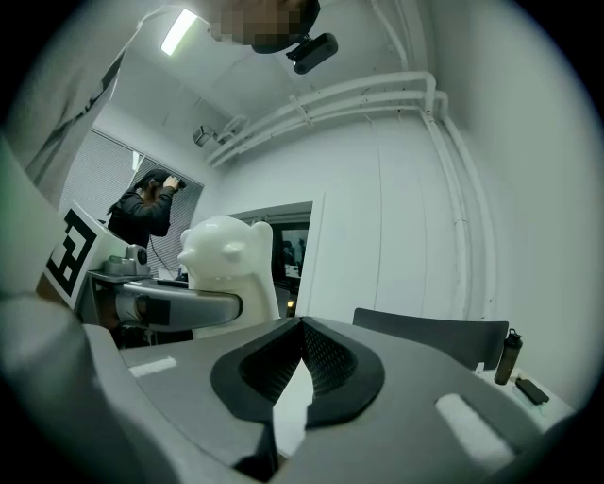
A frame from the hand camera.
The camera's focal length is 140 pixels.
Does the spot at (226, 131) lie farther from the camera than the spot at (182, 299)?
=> Yes
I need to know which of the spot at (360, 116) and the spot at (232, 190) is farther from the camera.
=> The spot at (232, 190)
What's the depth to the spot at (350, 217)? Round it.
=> 1.02 m
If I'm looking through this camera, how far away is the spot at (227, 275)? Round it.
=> 0.12 m
